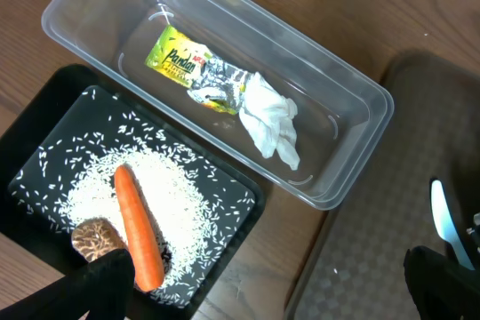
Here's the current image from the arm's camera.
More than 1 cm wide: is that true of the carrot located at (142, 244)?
yep
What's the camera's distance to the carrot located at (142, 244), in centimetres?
Approximately 31.2 cm.
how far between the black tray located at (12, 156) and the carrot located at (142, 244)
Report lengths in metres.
Around 0.185 m.
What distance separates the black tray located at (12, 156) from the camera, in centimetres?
I'd say 32.7 cm.
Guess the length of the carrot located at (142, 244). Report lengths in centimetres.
That's around 14.1 cm.
